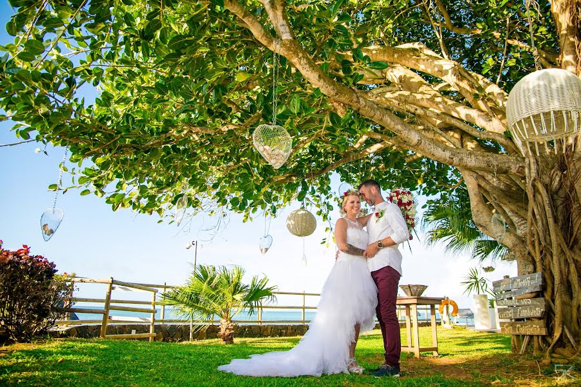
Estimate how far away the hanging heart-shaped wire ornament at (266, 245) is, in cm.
627.3
